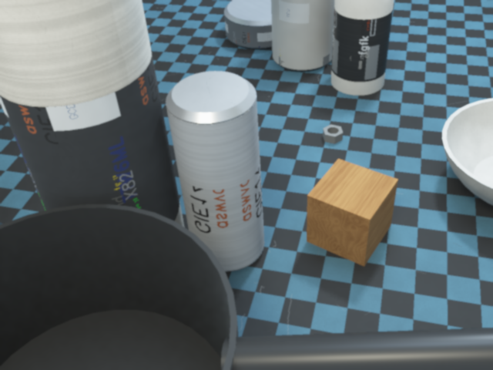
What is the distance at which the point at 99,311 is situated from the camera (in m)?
0.37

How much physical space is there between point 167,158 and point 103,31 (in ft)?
0.34

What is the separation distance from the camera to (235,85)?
32.8 cm

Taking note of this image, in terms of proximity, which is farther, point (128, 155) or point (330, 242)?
point (330, 242)

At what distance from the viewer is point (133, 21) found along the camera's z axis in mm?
285

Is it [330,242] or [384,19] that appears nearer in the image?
[330,242]

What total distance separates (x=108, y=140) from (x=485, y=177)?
30.3 centimetres

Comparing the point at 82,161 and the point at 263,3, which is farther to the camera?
the point at 263,3

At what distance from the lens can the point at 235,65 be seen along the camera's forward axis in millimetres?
613

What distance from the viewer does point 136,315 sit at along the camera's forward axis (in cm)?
36.8

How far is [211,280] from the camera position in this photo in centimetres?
29.4

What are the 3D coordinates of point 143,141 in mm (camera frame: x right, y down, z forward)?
(-59, -25, 321)

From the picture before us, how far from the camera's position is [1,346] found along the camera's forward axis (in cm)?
34.1

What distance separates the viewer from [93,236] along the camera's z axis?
0.33m

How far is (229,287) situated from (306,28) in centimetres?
36.3

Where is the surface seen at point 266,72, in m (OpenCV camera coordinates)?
(0.021, -0.121, 0.600)

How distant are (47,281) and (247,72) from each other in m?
0.34
